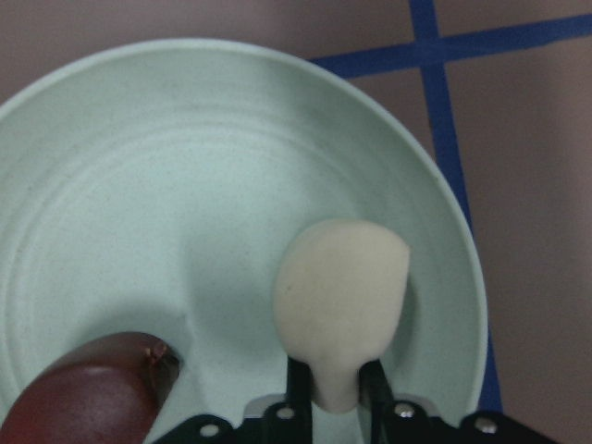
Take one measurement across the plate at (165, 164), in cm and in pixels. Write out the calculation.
Physical size: about 13.5 cm
Opposite edges: (243, 43), (243, 407)
Size in the image = 407 - 43 = 364 px
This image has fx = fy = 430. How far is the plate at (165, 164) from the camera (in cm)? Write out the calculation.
Distance = focal length * physical size / size in the image = 430 * 13.5 / 364 = 15.9 cm
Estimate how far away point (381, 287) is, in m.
0.137
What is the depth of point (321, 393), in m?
0.141
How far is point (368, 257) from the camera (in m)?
0.136
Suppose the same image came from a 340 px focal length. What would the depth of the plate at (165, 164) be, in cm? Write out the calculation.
Distance = focal length * physical size / size in the image = 340 * 13.5 / 364 = 12.6 cm
